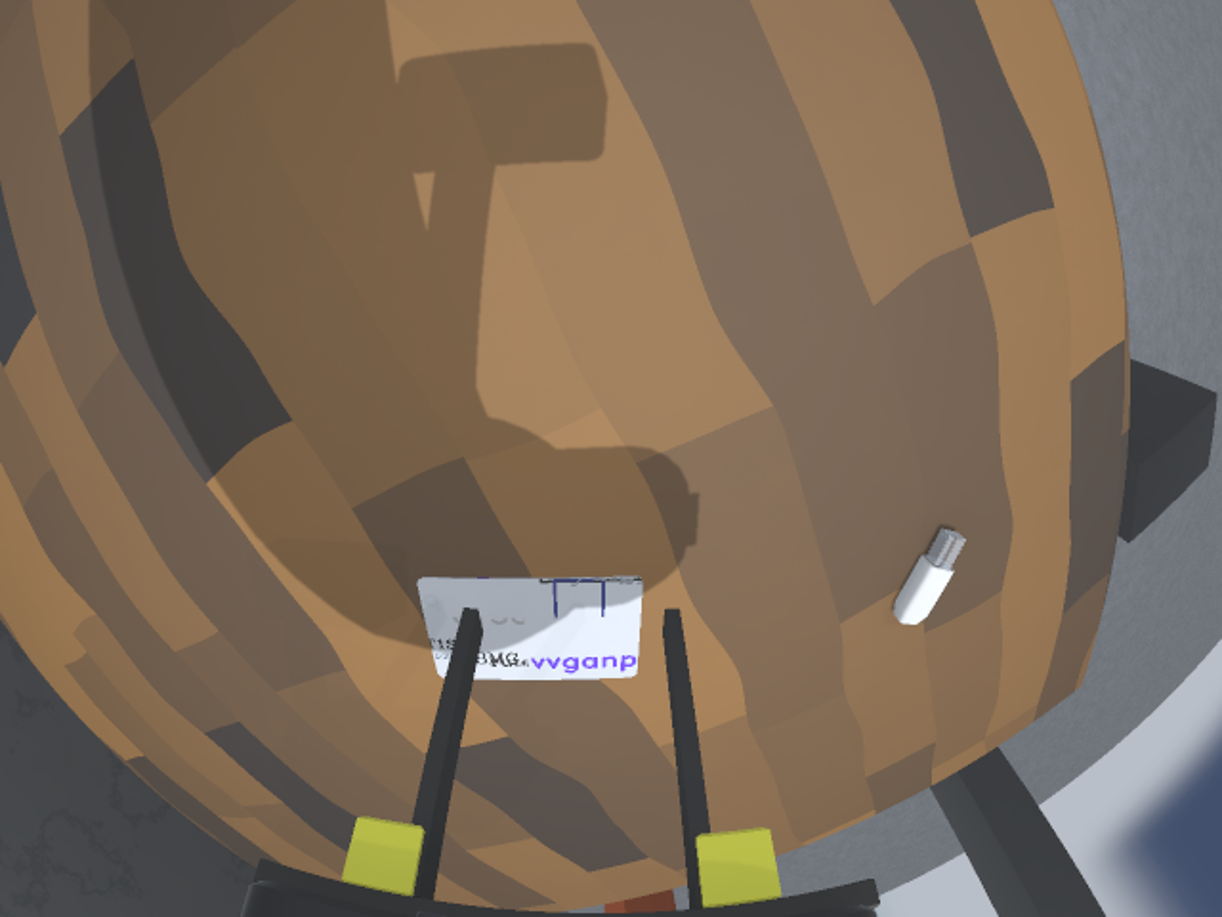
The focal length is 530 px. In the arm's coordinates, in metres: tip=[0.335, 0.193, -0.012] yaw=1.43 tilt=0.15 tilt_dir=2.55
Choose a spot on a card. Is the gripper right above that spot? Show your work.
Card: at (539, 625)
Spot straight below the gripper: (569, 524)
Offset right in the picture ≈ -0.014 m
Offset up in the picture ≈ -0.045 m
Picture right, in the arm's axes = (cos(yaw), sin(yaw)) = (cos(1.43), sin(1.43)) = (0.140, 0.990)
Picture up, in the arm's axes = (-sin(yaw), cos(yaw)) = (-0.990, 0.140)
Move = offset right × picture right + offset up × picture up = -0.014 × (0.140, 0.990) + (-0.045) × (-0.990, 0.140) = (0.043, -0.020) m
New position = tip + move = (0.335, 0.193) + (0.043, -0.020) = (0.378, 0.173) m
Length of the move = √(0.043² + (-0.020)²) = 0.047 m
Lined up (within 0.02 m)? 0.047 ≥ 0.02, so no
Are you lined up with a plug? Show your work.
Plug: at (928, 579)
Spot straight below the gripper: (569, 524)
Offset right in the picture ≈ 0.151 m
Offset up in the picture ≈ -0.033 m
Picture right, in the arm's axes = (cos(yaw), sin(yaw)) = (cos(1.43), sin(1.43)) = (0.140, 0.990)
Picture up, in the arm's axes = (-sin(yaw), cos(yaw)) = (-0.990, 0.140)
Move = offset right × picture right + offset up × picture up = 0.151 × (0.140, 0.990) + (-0.033) × (-0.990, 0.140) = (0.054, 0.145) m
New position = tip + move = (0.335, 0.193) + (0.054, 0.145) = (0.389, 0.338) m
Length of the move = √(0.054² + 0.145²) = 0.155 m
Lined up (within 0.02 m)? 0.155 ≥ 0.02, so no
